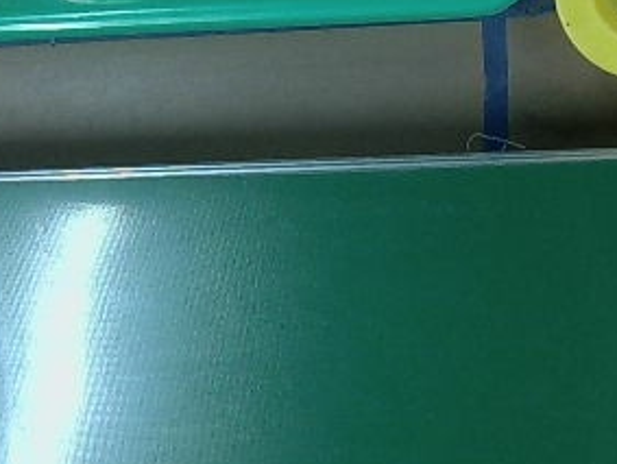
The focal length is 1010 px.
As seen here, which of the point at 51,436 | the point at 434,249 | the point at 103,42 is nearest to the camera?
the point at 434,249

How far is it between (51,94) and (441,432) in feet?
0.722

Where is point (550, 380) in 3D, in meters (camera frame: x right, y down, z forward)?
(0.091, 0.056, 0.375)

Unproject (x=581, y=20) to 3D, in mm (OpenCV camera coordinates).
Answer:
(104, -81, 380)

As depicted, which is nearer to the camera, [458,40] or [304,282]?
[304,282]

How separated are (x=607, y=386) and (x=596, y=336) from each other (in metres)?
0.020

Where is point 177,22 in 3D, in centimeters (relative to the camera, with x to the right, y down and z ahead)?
(-5.1, -8.3, 41.0)

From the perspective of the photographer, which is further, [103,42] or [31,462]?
[103,42]

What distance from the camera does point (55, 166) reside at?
45.8 centimetres

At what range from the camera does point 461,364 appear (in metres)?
0.379

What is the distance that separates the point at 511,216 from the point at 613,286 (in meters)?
0.046

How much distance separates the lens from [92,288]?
393 millimetres

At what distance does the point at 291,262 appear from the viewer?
1.246ft

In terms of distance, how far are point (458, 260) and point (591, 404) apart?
2.96 inches

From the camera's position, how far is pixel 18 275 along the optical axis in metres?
0.396

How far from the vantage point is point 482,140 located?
427mm

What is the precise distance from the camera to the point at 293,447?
39.6 centimetres

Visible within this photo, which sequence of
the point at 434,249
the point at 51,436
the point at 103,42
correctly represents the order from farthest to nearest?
the point at 103,42
the point at 51,436
the point at 434,249

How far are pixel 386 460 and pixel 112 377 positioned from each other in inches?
4.33

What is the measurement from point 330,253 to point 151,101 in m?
0.120

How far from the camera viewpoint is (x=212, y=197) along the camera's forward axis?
0.378 m

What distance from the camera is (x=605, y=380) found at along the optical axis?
372 millimetres

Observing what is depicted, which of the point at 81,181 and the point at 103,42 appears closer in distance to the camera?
the point at 81,181
